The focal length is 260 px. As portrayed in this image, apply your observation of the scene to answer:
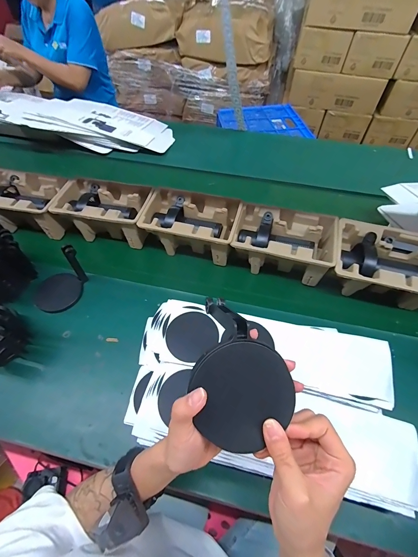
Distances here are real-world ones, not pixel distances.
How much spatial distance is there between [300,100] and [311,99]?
59mm

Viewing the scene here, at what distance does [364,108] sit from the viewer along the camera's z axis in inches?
59.36

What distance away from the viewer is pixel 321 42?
139.6 centimetres

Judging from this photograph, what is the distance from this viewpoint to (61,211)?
2.082 feet

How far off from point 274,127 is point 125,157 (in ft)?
2.71

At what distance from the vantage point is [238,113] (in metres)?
1.08

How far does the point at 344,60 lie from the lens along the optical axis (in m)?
1.42

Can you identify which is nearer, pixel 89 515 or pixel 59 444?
pixel 89 515

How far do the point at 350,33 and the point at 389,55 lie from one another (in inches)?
9.02

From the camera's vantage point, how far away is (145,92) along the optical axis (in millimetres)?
1773

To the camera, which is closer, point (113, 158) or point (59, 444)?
point (59, 444)

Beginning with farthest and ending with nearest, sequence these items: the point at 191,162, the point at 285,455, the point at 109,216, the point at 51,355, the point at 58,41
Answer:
the point at 58,41 > the point at 191,162 > the point at 109,216 > the point at 51,355 > the point at 285,455

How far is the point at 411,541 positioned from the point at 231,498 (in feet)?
0.83

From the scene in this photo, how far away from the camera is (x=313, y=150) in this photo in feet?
3.40

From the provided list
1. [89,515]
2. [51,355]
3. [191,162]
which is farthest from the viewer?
[191,162]

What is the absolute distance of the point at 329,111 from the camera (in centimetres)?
157.4

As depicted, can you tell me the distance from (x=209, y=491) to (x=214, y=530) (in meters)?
0.26

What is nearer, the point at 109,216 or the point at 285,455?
the point at 285,455

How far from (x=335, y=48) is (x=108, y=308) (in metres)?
1.77

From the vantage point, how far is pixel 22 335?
1.731 feet

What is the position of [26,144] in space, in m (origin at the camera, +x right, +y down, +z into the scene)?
(-0.744, -0.545, 1.073)

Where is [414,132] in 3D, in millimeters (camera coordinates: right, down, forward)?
(1221, -867, 1565)

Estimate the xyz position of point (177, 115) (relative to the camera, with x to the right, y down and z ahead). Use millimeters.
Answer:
(-221, -1140, 1840)
